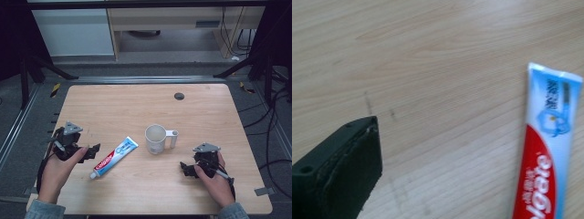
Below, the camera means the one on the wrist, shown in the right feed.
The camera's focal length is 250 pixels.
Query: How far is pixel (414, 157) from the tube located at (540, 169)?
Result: The distance is about 11.4 cm.
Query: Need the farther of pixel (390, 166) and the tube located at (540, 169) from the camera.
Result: pixel (390, 166)
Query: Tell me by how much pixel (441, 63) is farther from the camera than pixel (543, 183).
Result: Just about 10.6 cm.
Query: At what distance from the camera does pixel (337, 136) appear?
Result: 8.1 cm.
